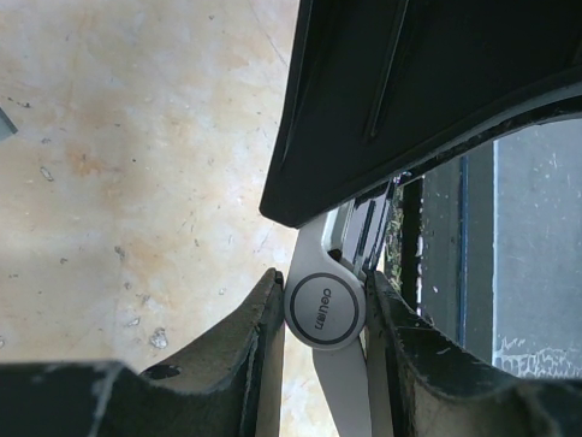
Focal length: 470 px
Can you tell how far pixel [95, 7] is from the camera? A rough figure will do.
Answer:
8 in
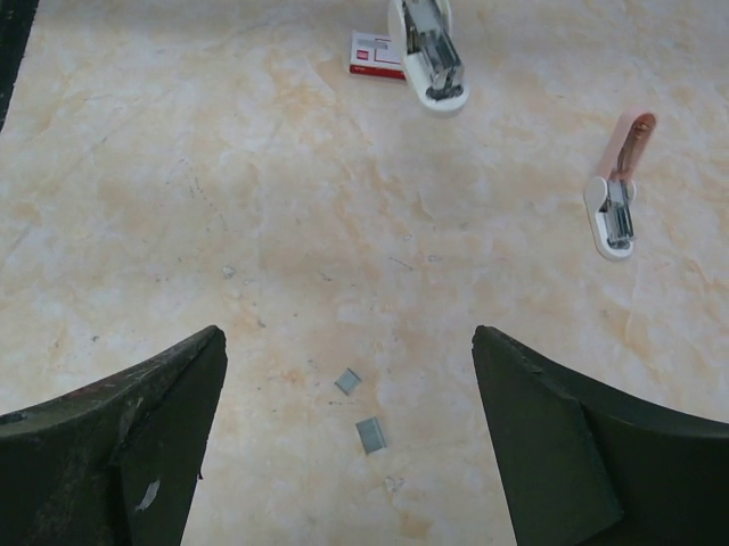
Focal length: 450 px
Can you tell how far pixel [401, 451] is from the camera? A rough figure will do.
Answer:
11 in
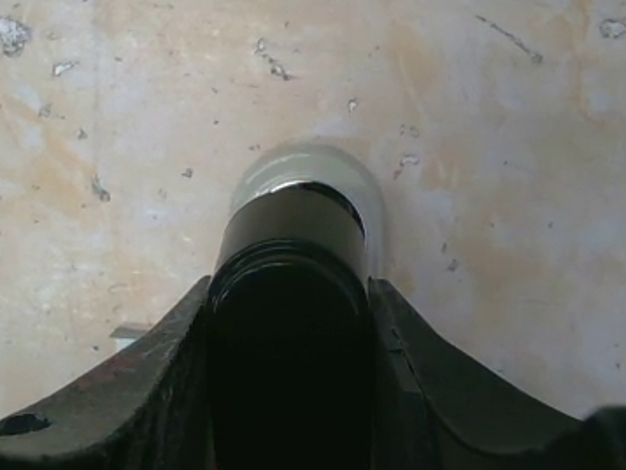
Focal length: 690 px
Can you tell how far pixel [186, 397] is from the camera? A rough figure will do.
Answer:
4 in
